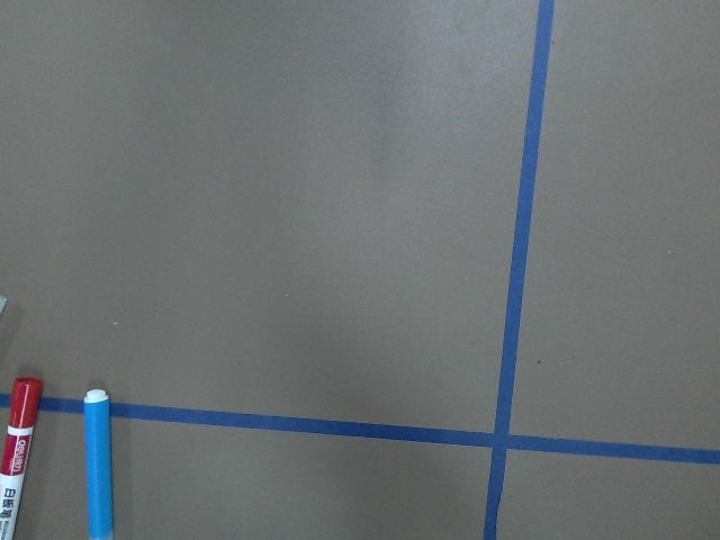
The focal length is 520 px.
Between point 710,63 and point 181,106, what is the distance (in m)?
0.356

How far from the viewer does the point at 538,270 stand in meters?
0.353

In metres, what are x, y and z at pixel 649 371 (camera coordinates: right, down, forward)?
(0.199, 0.071, 0.356)

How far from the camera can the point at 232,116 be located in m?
0.349

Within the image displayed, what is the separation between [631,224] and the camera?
35.1cm

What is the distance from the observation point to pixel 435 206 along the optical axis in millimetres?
351

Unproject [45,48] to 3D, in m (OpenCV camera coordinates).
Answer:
(-0.211, -0.147, 0.347)

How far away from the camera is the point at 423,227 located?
35.2 cm

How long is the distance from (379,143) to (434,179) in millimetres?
44

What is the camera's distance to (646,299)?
0.353 metres

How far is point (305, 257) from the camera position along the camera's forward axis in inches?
13.89

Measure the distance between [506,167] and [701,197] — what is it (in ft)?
0.439

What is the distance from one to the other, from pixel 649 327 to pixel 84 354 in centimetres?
38.7

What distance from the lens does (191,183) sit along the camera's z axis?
13.81 inches

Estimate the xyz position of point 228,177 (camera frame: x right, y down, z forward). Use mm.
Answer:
(-89, -61, 351)

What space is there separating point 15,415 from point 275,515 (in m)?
0.186

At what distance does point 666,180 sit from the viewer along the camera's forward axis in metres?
0.350

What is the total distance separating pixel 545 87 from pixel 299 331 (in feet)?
0.765
